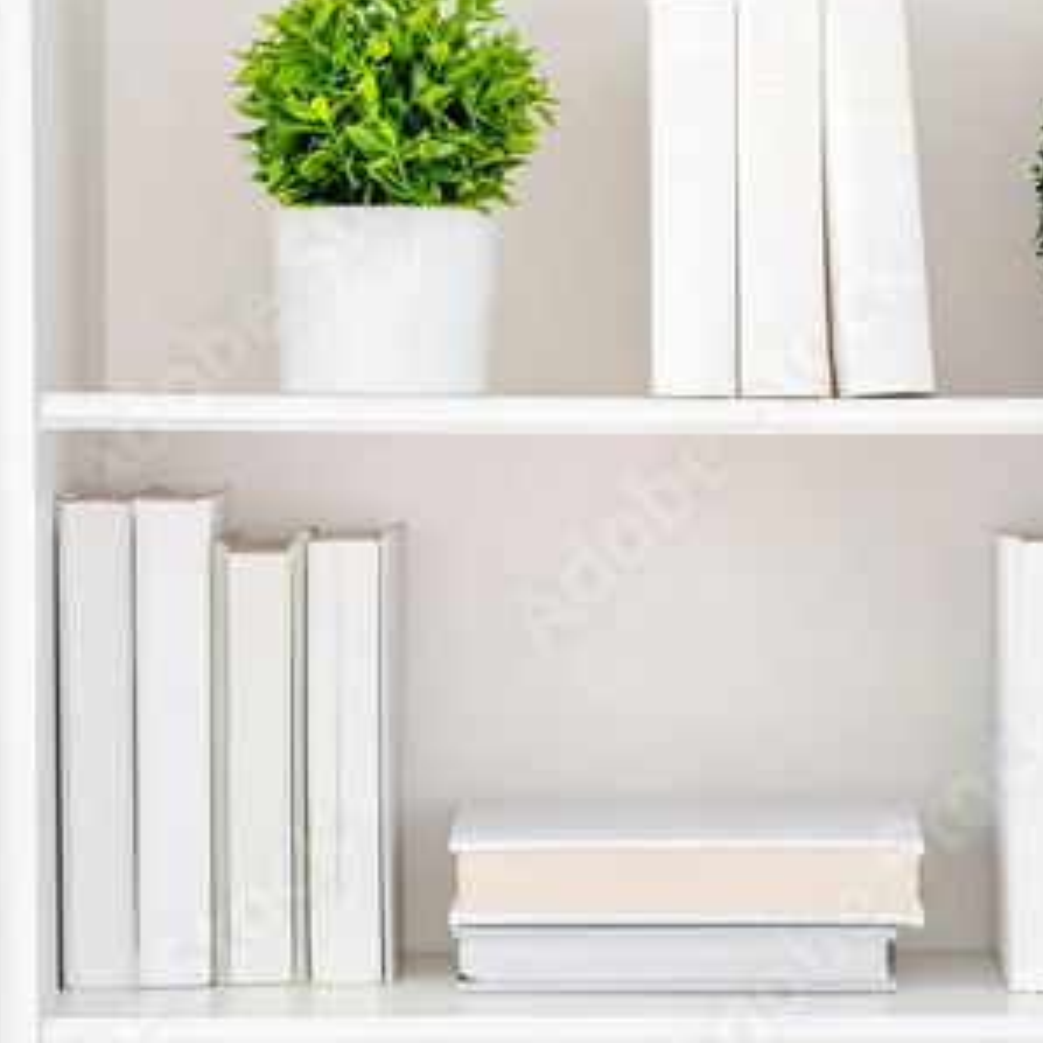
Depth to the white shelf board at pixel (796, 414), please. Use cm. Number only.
138
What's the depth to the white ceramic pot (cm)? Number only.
137
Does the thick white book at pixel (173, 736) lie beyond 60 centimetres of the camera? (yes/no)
yes
